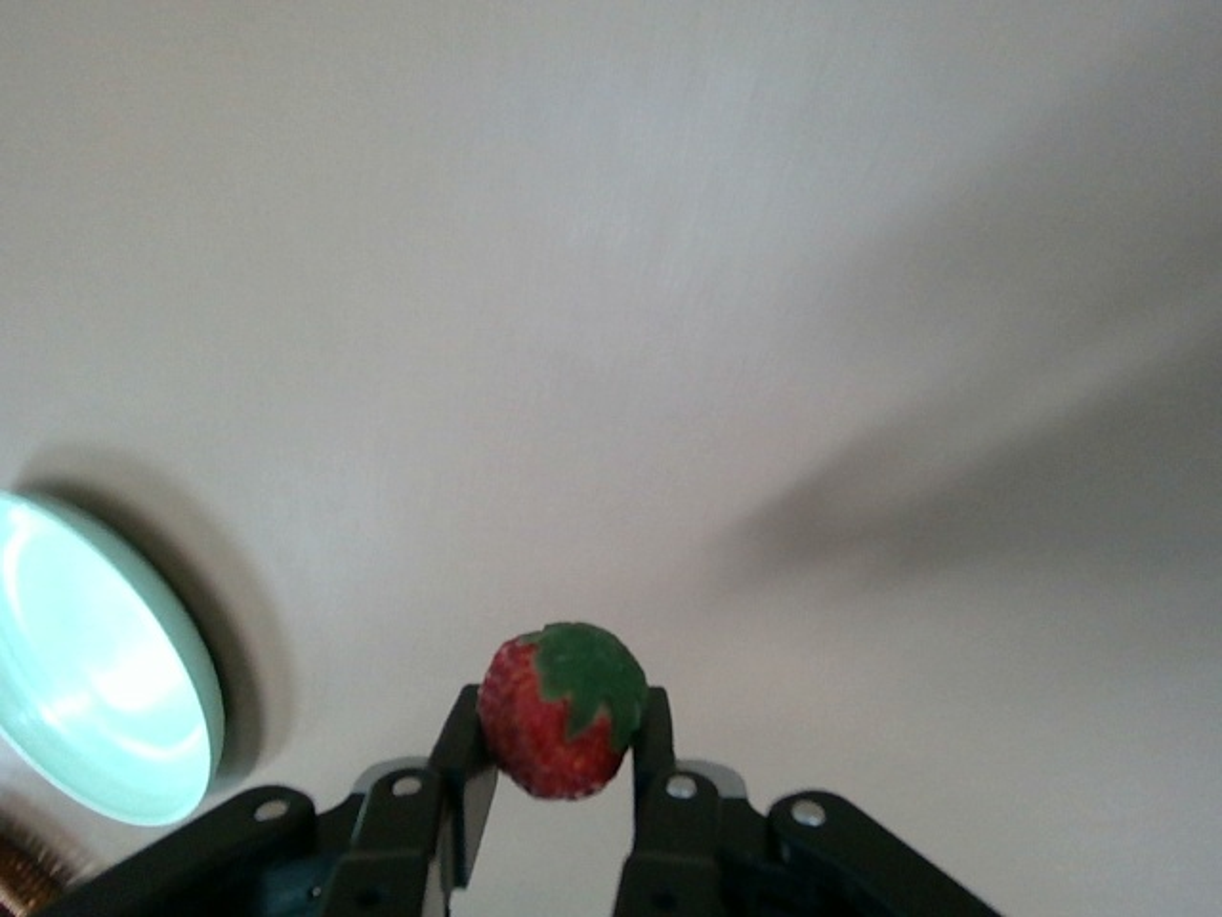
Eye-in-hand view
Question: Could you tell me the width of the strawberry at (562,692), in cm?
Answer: 3.1 cm.

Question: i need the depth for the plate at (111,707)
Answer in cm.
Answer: 39.0 cm.

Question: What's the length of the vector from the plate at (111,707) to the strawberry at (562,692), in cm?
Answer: 37.2 cm.

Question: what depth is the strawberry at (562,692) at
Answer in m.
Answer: 0.138 m.

